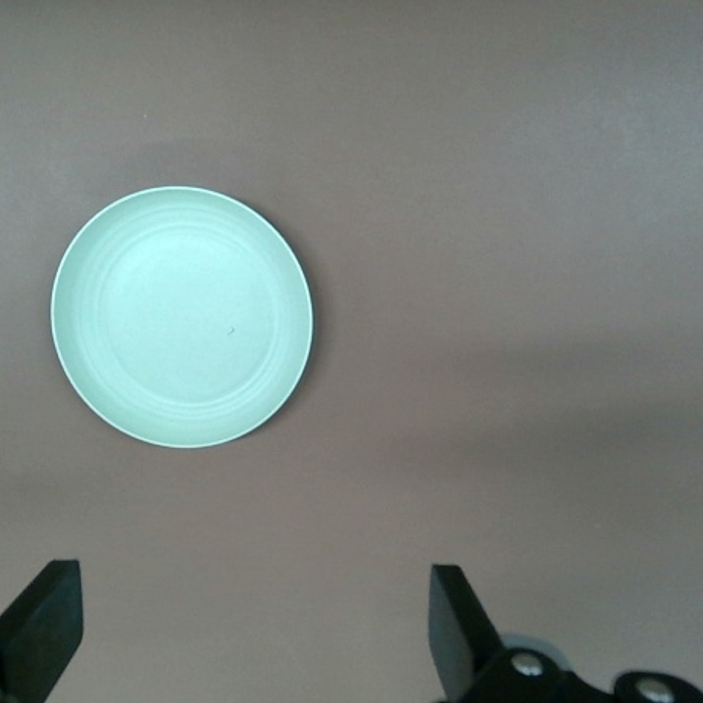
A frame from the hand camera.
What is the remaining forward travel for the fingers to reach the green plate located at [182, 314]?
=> 37.6 cm.
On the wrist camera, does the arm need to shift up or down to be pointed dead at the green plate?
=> Up.
